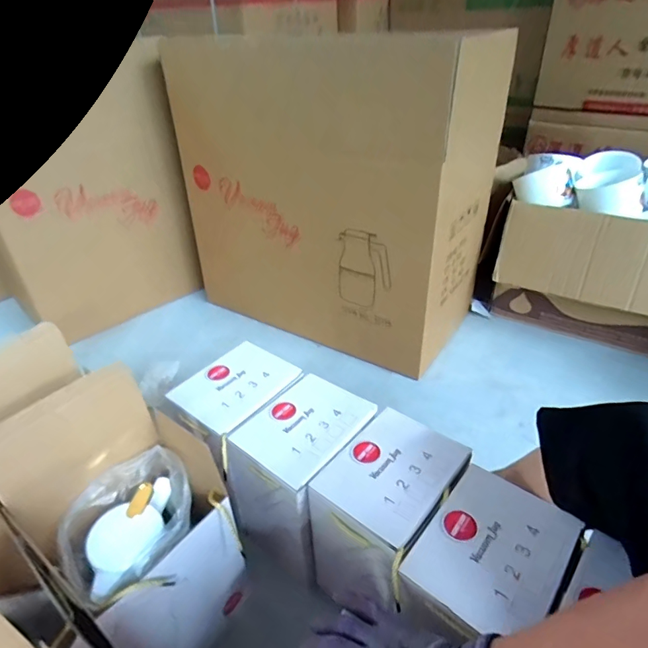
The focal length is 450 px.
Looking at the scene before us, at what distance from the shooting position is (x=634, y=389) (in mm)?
1126

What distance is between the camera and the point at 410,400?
3.648ft

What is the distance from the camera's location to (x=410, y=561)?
518mm

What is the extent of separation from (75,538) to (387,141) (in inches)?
38.91

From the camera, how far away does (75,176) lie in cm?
119.5

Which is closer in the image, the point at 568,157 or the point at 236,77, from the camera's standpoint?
the point at 568,157

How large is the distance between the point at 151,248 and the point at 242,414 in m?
0.89

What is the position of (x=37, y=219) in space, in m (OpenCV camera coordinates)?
(-0.743, -0.272, 1.175)

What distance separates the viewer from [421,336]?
3.790 ft

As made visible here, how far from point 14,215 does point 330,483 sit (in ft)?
3.53

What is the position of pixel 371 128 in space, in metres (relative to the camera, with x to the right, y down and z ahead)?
(0.117, -0.483, 1.122)

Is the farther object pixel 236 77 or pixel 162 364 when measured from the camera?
pixel 236 77

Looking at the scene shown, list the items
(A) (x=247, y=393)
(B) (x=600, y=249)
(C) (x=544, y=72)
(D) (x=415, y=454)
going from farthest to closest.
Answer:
(C) (x=544, y=72)
(B) (x=600, y=249)
(A) (x=247, y=393)
(D) (x=415, y=454)

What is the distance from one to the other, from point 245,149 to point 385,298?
2.388 ft

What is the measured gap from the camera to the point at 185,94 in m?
1.39

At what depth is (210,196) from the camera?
125.7cm

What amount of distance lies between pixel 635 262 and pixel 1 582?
1.29m

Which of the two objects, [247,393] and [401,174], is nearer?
[247,393]

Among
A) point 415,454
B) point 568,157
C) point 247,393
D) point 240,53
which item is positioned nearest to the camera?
point 415,454

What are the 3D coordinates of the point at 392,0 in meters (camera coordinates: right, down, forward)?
(0.260, -1.228, 1.721)

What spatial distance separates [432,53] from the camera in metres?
1.01

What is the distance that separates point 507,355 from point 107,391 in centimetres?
98.4

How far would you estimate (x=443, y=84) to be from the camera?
90.1 cm
